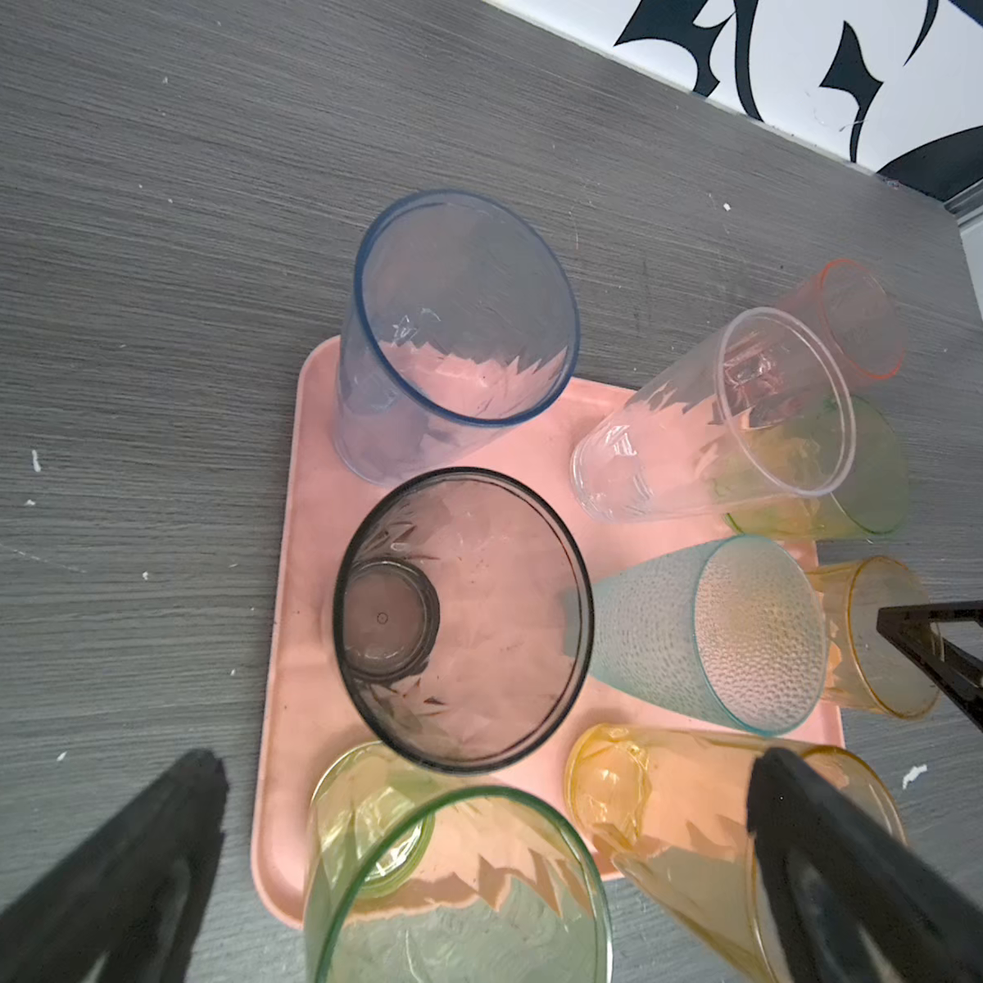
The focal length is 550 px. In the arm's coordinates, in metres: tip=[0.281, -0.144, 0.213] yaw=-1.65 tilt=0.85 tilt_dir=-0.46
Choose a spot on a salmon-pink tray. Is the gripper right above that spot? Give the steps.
Salmon-pink tray: pixel (312, 728)
Spot straight below the gripper: (389, 741)
Gap right in the image ≈ -0.002 m
Gap up in the image ≈ -0.009 m, ignoring height (the point only appears above the landing spot because of the viewpoint)
Image right, in the arm's axes = (cos(yaw), sin(yaw)) = (cos(-1.65), sin(-1.65)) = (-0.079, -0.997)
Image up, in the arm's axes = (-sin(yaw), cos(yaw)) = (0.997, -0.079)
Move = gap right * image right + gap up * image up = -0.002 * (-0.079, -0.997) + (-0.009) * (0.997, -0.079) = (-0.009, 0.003) m
Target = tip + move = (0.281, -0.144) + (-0.009, 0.003) = (0.272, -0.141) m
Distance to move = sqrt((-0.009)^2 + 0.003^2) = 0.009 m
Lined up (within 0.02 m)? 0.009 < 0.02, so yes
